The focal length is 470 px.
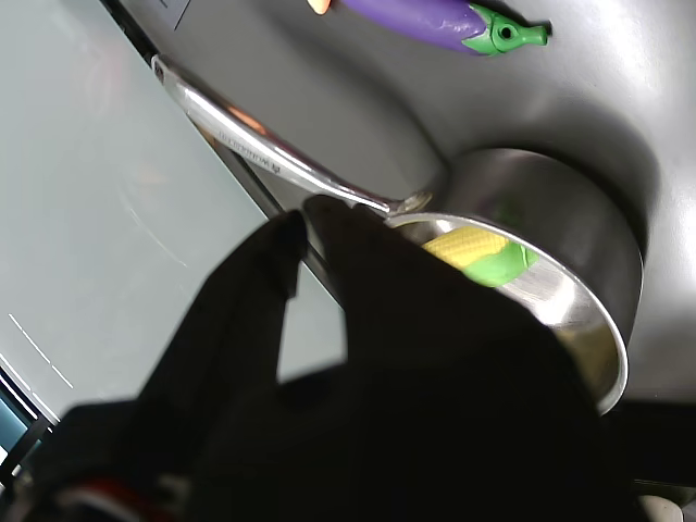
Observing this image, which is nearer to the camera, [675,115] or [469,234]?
[675,115]

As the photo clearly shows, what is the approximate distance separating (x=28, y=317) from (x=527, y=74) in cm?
57.9

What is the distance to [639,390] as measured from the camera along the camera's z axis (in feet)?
1.202

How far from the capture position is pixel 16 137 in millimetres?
453

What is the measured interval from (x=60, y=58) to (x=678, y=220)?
0.684 meters

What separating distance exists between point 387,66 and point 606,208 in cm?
18.0

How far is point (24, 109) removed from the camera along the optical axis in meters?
0.455

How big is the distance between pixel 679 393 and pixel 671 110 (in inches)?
11.12

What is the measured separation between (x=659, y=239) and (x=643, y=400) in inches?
8.08

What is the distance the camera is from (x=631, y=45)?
7.45 inches

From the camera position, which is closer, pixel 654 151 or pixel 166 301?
pixel 654 151

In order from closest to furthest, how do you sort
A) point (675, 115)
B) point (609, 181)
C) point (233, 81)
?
point (675, 115)
point (609, 181)
point (233, 81)

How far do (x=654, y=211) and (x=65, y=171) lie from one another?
1.982 ft

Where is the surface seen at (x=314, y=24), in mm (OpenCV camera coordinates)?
(-17, -184, 321)

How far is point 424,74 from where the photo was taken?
298 millimetres

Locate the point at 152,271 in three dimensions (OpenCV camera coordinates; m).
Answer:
(-0.224, 0.009, 0.540)

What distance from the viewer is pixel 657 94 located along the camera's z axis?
198mm

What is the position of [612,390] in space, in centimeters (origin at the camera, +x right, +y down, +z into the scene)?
(18.2, 8.4, 25.5)

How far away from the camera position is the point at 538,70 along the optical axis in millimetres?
242

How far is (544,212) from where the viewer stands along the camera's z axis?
0.235 meters

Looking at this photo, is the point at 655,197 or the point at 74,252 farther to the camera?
the point at 74,252

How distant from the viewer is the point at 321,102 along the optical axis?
0.382 meters

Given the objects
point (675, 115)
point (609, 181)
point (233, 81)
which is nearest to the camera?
point (675, 115)
